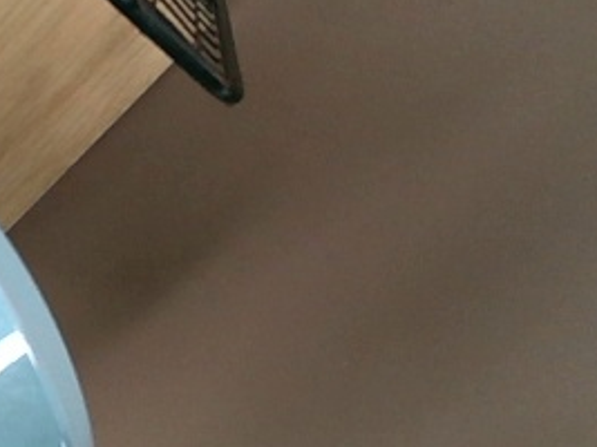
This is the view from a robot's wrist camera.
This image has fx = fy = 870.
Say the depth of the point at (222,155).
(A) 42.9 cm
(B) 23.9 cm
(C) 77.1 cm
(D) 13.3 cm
(A)
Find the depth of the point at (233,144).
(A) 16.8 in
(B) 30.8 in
(A)
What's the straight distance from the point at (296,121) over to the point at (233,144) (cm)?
3.2 cm.
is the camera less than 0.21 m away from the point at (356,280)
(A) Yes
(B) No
(B)
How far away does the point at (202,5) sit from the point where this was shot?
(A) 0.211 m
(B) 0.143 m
(A)
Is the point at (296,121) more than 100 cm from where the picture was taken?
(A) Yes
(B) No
(B)
